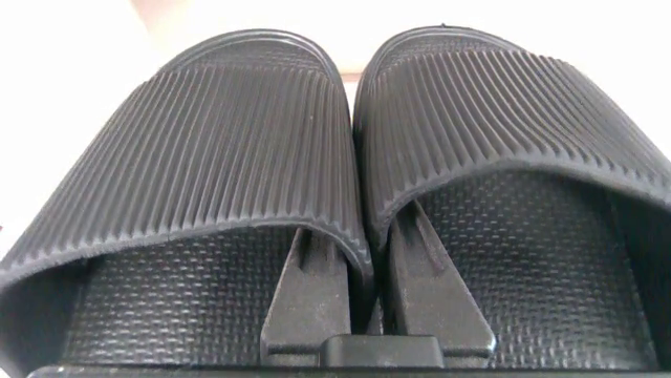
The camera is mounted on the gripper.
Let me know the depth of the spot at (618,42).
roughly 46.7 centimeters
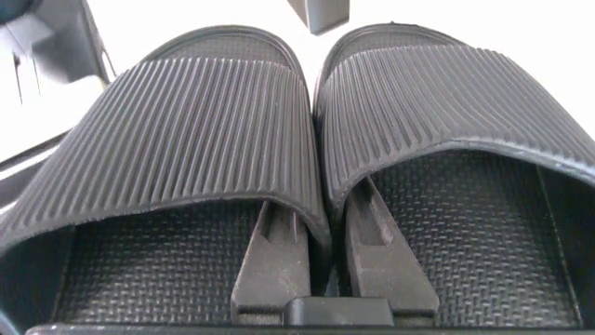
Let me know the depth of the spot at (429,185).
roughly 10.7 centimeters
